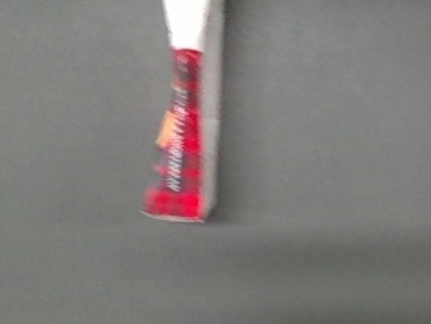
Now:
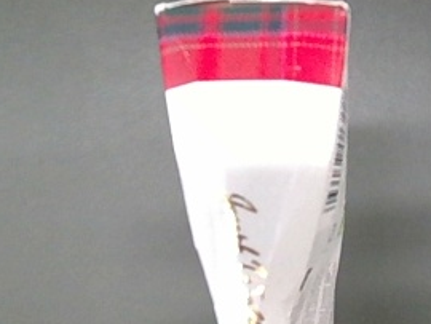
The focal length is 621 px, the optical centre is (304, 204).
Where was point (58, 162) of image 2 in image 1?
[50, 53]
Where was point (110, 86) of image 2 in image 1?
[92, 0]
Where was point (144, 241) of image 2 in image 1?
[110, 116]
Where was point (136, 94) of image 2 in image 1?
[110, 7]
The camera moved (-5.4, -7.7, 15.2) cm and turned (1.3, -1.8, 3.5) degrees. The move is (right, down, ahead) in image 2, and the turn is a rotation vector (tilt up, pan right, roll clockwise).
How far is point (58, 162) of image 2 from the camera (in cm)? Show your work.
In image 1: (50, 53)
Lens distortion: small
Corrected for the turn = (50, 53) rotated by (-1.3, 1.8, -3.5) degrees = (66, 84)
Disparity in y = 84 - 162 = -78 px
Pixels from centre = 84 - 204 = -120 px
Depth = (focal length · move down - pixels from centre · move ahead) / disparity = (621 · (-7.7) - (-120) · 15.2) / (-78) = (-4781.7 - (-1824)) / (-78) = -2957.7 / (-78) = 37.9 cm
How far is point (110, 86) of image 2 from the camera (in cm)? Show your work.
In image 1: (92, 0)
Lens distortion: small
Corrected for the turn = (92, 0) rotated by (-1.3, 1.8, -3.5) degrees = (104, 30)
Disparity in y = 30 - 86 = -56 px
Pixels from centre = 30 - 204 = -174 px
Depth = (focal length · move down - pixels from centre · move ahead) / disparity = (621 · (-7.7) - (-174) · 15.2) / (-56) = (-4781.7 - (-2644.8)) / (-56) = -2136.9 / (-56) = 38.2 cm
